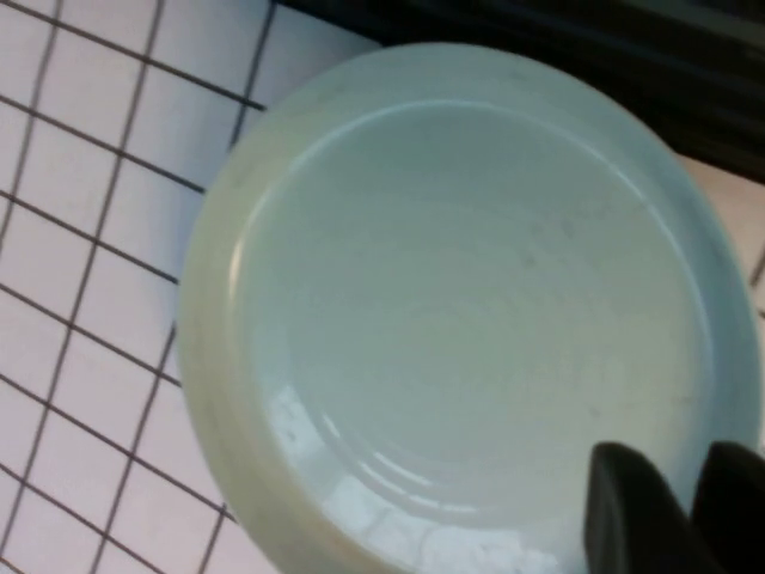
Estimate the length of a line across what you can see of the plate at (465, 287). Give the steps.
Actual span ≈ 21.8 cm
Edge pixels: (179, 309), (751, 309)
Span in pixels = 751 - 179 = 572 px
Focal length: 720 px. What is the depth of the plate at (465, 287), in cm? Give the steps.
Depth = focal length * actual span / span in pixels = 720 * 21.8 / 572 = 27.4 cm
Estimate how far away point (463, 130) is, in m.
0.274
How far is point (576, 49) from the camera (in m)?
0.257
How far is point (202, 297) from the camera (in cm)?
31.0
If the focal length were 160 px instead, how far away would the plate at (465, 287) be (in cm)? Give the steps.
Depth = focal length * actual span / span in pixels = 160 * 21.8 / 572 = 6.1 cm
